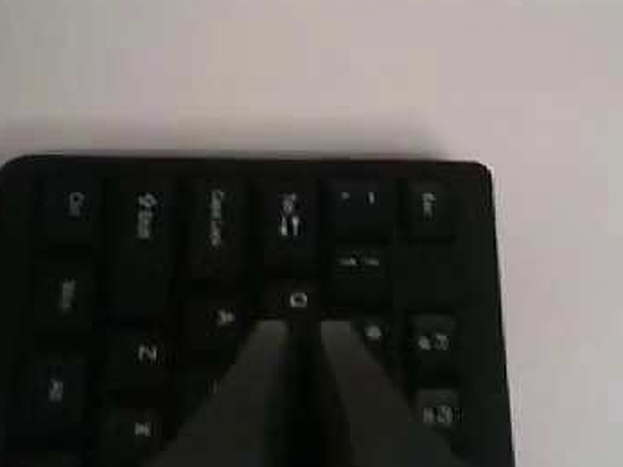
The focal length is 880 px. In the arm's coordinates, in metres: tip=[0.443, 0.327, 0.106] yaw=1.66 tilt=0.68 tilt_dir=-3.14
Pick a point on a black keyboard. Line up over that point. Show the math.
Black keyboard: pixel (119, 279)
Spot straight below the gripper: (252, 453)
Offset right in the picture ≈ -0.036 m
Offset up in the picture ≈ 0.041 m
Picture right, in the arm's axes = (cos(yaw), sin(yaw)) = (cos(1.66), sin(1.66)) = (-0.089, 0.996)
Picture up, in the arm's axes = (-sin(yaw), cos(yaw)) = (-0.996, -0.089)
Move = offset right × picture right + offset up × picture up = -0.036 × (-0.089, 0.996) + 0.041 × (-0.996, -0.089) = (-0.038, -0.040) m
New position = tip + move = (0.443, 0.327) + (-0.038, -0.040) = (0.405, 0.287) m
Length of the move = √((-0.038)² + (-0.040)²) = 0.055 m
Already lined up (within 0.02 m)? 0.055 ≥ 0.02, so no
